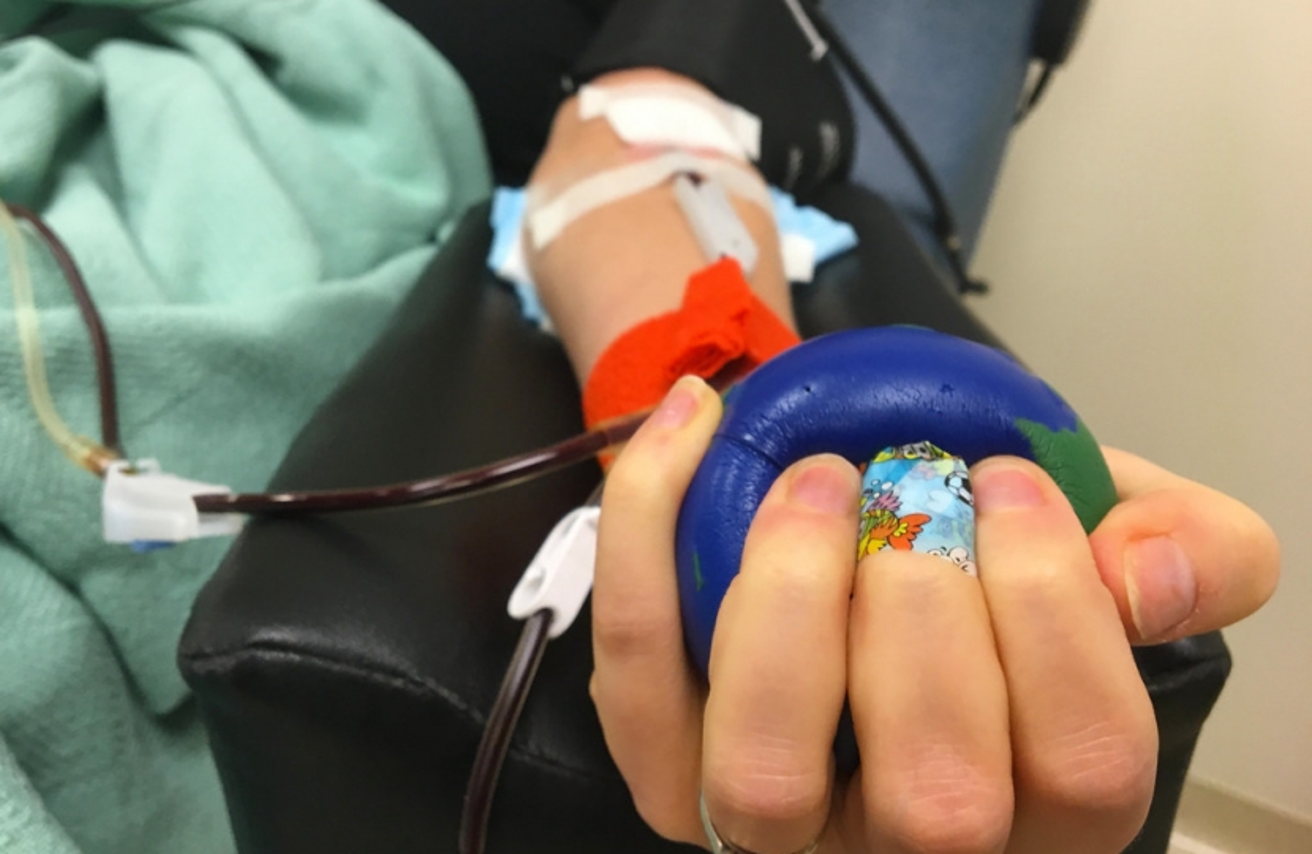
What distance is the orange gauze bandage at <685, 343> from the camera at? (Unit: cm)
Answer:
I'd say 32.7 centimeters.
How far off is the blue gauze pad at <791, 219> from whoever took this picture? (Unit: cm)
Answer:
Roughly 46.1 centimeters.
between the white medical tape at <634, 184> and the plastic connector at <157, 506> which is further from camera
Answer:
The white medical tape lies farther out.
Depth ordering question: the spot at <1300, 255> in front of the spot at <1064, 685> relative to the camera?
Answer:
nope
